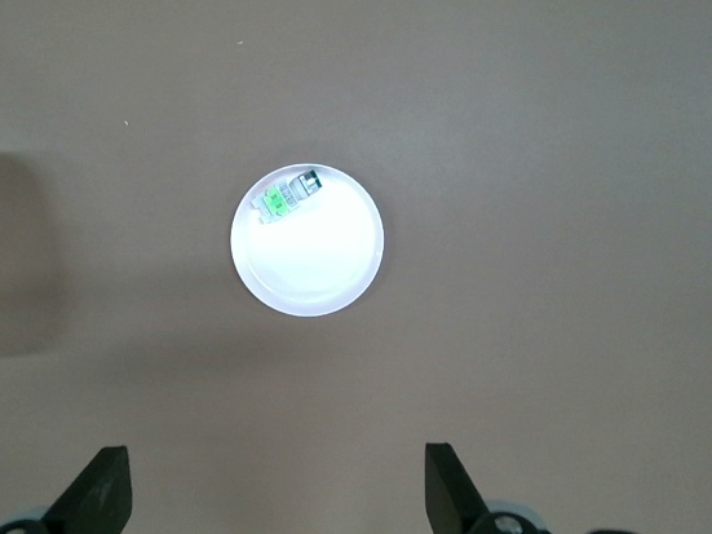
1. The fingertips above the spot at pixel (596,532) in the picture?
yes
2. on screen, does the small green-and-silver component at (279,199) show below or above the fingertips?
above
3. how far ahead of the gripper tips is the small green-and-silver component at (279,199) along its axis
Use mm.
435 mm
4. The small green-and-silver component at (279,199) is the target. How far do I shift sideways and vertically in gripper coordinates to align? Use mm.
left by 21 mm, up by 95 mm
